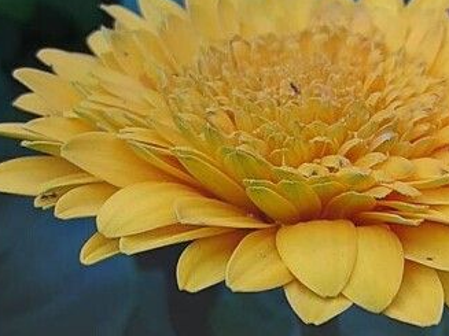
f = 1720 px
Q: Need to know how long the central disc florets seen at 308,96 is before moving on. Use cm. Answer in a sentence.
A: Lengthwise, the central disc florets seen at 308,96 comes in at around 4.3 centimeters.
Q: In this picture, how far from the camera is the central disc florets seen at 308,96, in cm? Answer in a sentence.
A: In this image, the depth of the central disc florets seen at 308,96 is roughly 26.5 centimeters.
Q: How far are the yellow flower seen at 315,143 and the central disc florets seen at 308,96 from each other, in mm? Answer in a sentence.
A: The distance of the yellow flower seen at 315,143 from the central disc florets seen at 308,96 is about 10 millimeters.
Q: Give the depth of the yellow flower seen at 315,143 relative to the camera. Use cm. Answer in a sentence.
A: Looking through the camera, the yellow flower seen at 315,143 is about 25.9 centimeters away.
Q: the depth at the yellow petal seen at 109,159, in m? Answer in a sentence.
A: The depth of the yellow petal seen at 109,159 is 0.256 meters.
